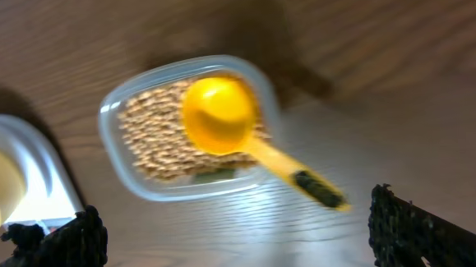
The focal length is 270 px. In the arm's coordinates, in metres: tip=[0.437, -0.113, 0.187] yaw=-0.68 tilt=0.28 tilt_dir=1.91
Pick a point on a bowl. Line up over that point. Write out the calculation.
Bowl: at (226, 181)
Where the gripper would land: (265, 126)
Gap right in the image ≈ -0.034 m
Gap up in the image ≈ -0.056 m
Image right, in the arm's axes = (cos(yaw), sin(yaw)) = (cos(-0.68), sin(-0.68)) = (0.778, -0.629)
Image up, in the arm's axes = (-sin(yaw), cos(yaw)) = (0.629, 0.778)
Move = gap right · image right + gap up · image up = -0.034 · (0.778, -0.629) + (-0.056) · (0.629, 0.778) = (-0.062, -0.022) m
New position = tip + move = (0.437, -0.113) + (-0.062, -0.022) = (0.375, -0.135) m
Length of the move = √((-0.062)² + (-0.022)²) = 0.066 m
Already lined up (within 0.02 m)? 0.066 ≥ 0.02, so no
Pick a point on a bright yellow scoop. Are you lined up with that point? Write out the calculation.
Bright yellow scoop: at (219, 112)
Where the gripper would land: (265, 126)
Gap right in the image ≈ -0.042 m
Gap up in the image ≈ 0.007 m
Image right, in the arm's axes = (cos(yaw), sin(yaw)) = (cos(-0.68), sin(-0.68)) = (0.778, -0.629)
Image up, in the arm's axes = (-sin(yaw), cos(yaw)) = (0.629, 0.778)
Move = gap right · image right + gap up · image up = -0.042 · (0.778, -0.629) + 0.007 · (0.629, 0.778) = (-0.028, 0.032) m
New position = tip + move = (0.437, -0.113) + (-0.028, 0.032) = (0.409, -0.081) m
Length of the move = √((-0.028)² + 0.032²) = 0.043 m
Lined up (within 0.02 m)? 0.043 ≥ 0.02, so no
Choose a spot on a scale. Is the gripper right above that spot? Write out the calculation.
Scale: at (49, 205)
Where the gripper would land: (265, 126)
Gap right in the image ≈ -0.305 m
Gap up in the image ≈ -0.154 m
Image right, in the arm's axes = (cos(yaw), sin(yaw)) = (cos(-0.68), sin(-0.68)) = (0.778, -0.629)
Image up, in the arm's axes = (-sin(yaw), cos(yaw)) = (0.629, 0.778)
Move = gap right · image right + gap up · image up = -0.305 · (0.778, -0.629) + (-0.154) · (0.629, 0.778) = (-0.334, 0.072) m
New position = tip + move = (0.437, -0.113) + (-0.334, 0.072) = (0.103, -0.041) m
Length of the move = √((-0.334)² + 0.072²) = 0.342 m
Lined up (within 0.02 m)? 0.342 ≥ 0.02, so no
